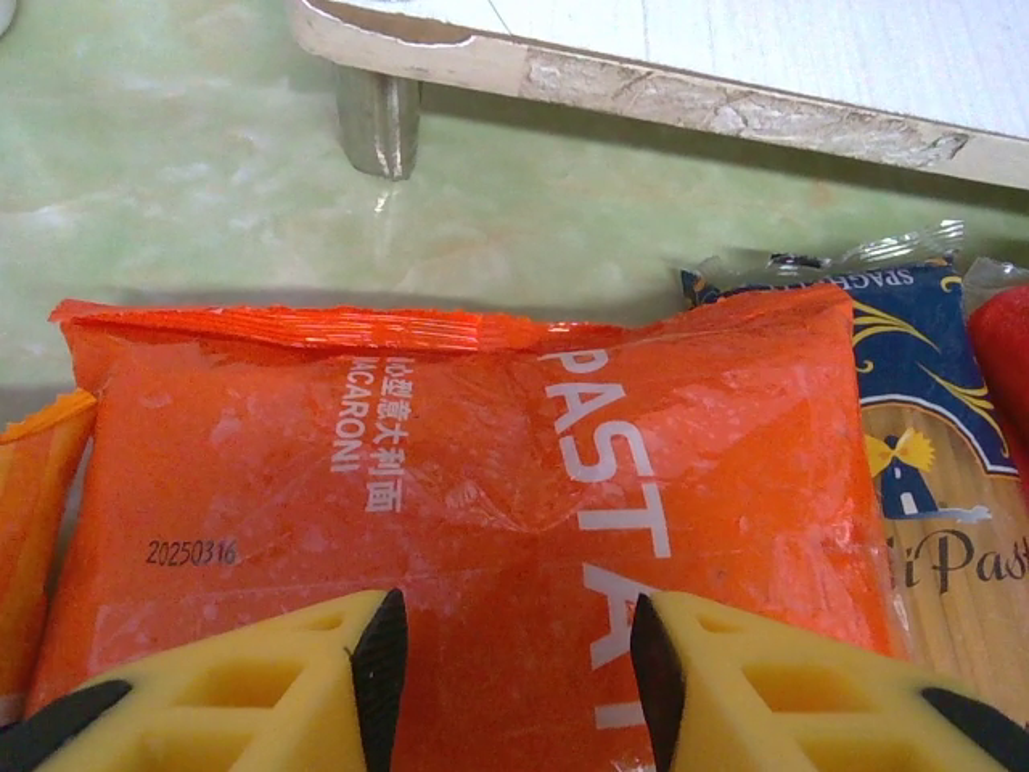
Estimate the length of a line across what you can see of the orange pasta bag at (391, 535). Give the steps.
True size ≈ 15.5 cm
Opposite edges: (74, 542), (881, 526)
Apparent size = sqrt((881 - 74)^2 + (542 - 526)^2) = 807 px
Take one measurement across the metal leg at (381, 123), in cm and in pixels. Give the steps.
True size ≈ 2.3 cm
Opposite edges: (339, 121), (417, 126)
Apparent size = sqrt((417 - 339)^2 + (126 - 121)^2) = 78 px
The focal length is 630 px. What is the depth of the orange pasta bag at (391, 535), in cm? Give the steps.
Depth = focal length * true size / apparent size = 630 * 15.5 / 807 = 12.1 cm
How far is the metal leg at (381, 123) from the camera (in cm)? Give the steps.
Depth = focal length * true size / apparent size = 630 * 2.3 / 78 = 18.6 cm
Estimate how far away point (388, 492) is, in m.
0.11
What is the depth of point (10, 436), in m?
0.12
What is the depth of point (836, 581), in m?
0.11
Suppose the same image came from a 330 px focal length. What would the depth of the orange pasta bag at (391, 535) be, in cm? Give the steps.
Depth = focal length * true size / apparent size = 330 * 15.5 / 807 = 6.3 cm
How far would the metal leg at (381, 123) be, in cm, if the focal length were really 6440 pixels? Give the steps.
Depth = focal length * true size / apparent size = 6440 * 2.3 / 78 = 189.9 cm
